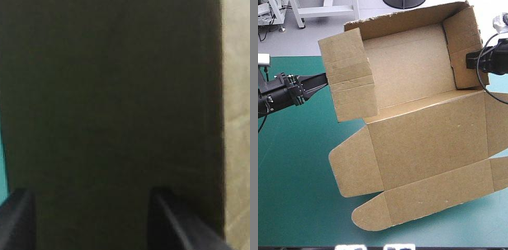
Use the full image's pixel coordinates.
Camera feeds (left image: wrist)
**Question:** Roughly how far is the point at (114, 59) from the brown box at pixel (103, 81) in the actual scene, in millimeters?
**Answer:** 7 millimeters

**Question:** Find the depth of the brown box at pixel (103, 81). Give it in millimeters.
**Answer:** 117 millimeters

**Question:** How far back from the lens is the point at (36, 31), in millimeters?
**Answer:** 124 millimeters

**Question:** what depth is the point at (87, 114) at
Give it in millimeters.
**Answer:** 123 millimeters

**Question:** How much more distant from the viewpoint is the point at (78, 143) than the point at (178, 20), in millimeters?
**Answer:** 26 millimeters

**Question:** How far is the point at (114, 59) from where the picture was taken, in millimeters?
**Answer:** 113 millimeters

